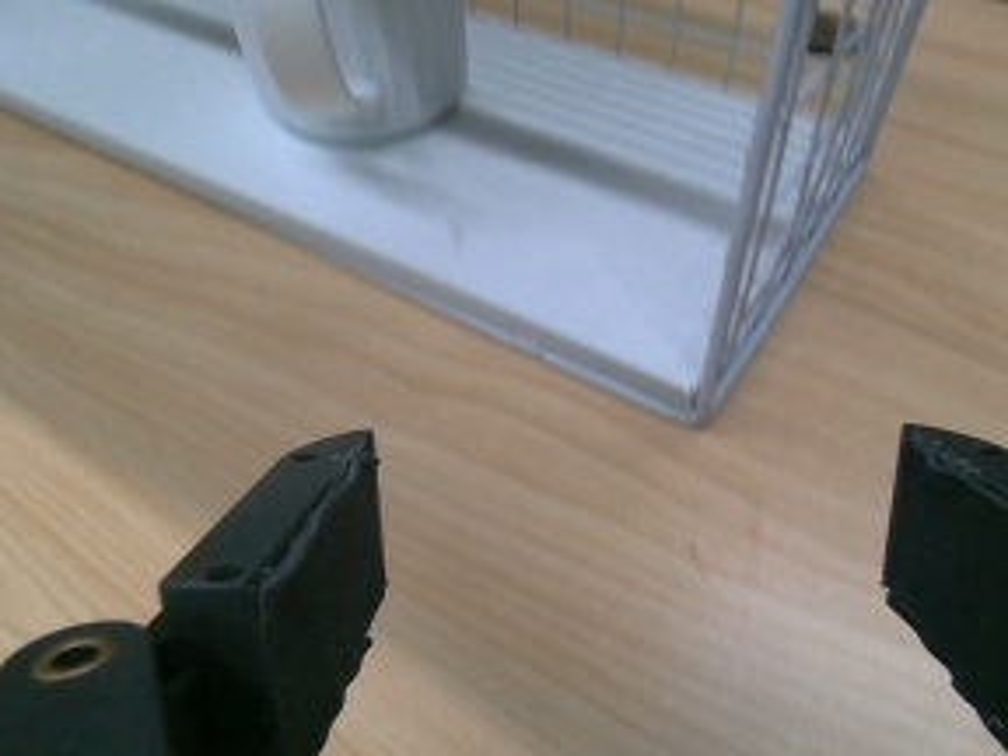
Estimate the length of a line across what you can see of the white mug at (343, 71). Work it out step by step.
Actual span ≈ 7.8 cm
Edges: (250, 71), (463, 71)
Apparent span = 463 - 250 = 213 px
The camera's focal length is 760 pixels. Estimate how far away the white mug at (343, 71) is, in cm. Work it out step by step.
Distance from the camera = focal length · actual span / apparent span = 760 · 7.8 / 213 = 27.8 cm
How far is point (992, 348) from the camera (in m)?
0.246
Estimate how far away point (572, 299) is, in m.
0.233
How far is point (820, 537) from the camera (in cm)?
20.3
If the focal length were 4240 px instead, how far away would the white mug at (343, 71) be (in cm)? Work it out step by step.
Distance from the camera = focal length · actual span / apparent span = 4240 · 7.8 / 213 = 155.3 cm
